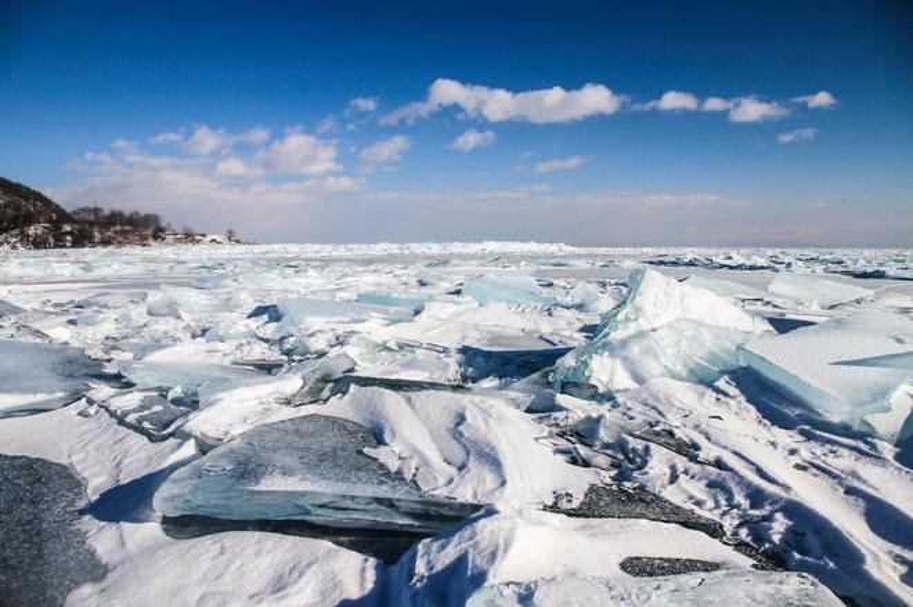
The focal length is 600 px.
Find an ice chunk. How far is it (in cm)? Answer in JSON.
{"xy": [305, 481], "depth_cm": 283.0}
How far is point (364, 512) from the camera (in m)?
2.712
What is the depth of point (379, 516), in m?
2.712
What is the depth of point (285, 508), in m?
2.710
